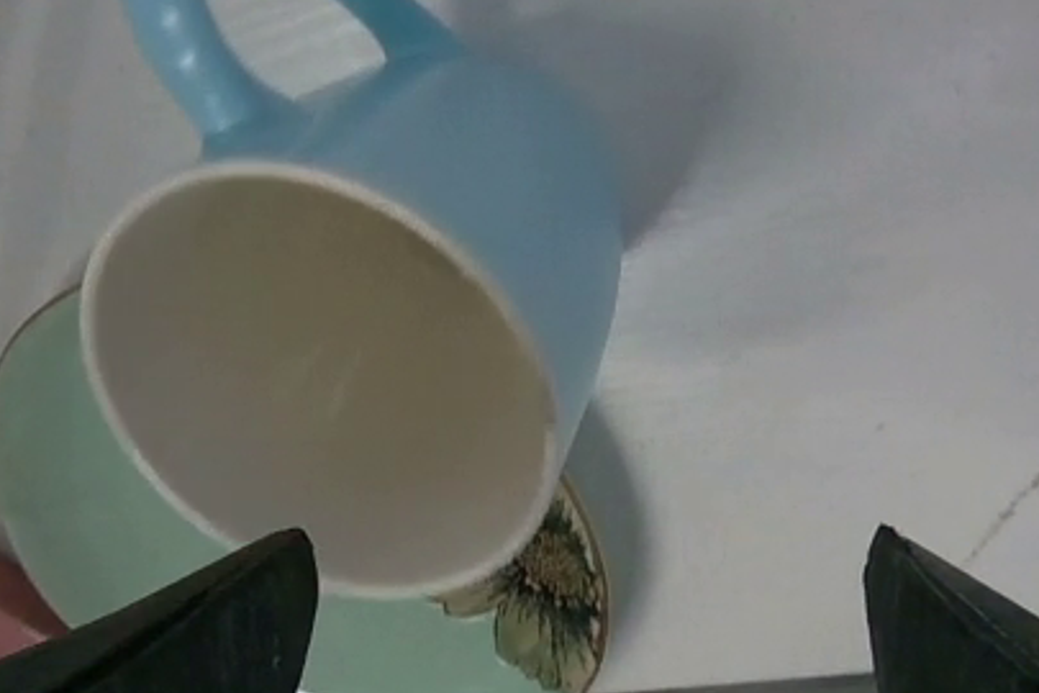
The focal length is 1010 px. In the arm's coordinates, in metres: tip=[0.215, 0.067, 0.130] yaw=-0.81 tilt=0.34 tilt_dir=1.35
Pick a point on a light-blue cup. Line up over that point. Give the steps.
Light-blue cup: pixel (347, 322)
Going straight down, the gripper lands at: (699, 240)
Gap right in the picture ≈ -0.071 m
Gap up in the picture ≈ -0.004 m
Picture right, in the arm's axes = (cos(yaw), sin(yaw)) = (cos(-0.81), sin(-0.81)) = (0.689, -0.724)
Picture up, in the arm's axes = (-sin(yaw), cos(yaw)) = (0.724, 0.689)
Move = gap right * picture right + gap up * picture up = -0.071 * (0.689, -0.724) + (-0.004) * (0.724, 0.689) = (-0.052, 0.049) m
Target = tip + move = (0.215, 0.067) + (-0.052, 0.049) = (0.163, 0.116) m
Length of the move = sqrt((-0.052)^2 + 0.049^2) = 0.071 m
Lined up before moving (within 0.02 m)? 0.071 >= 0.02, so no
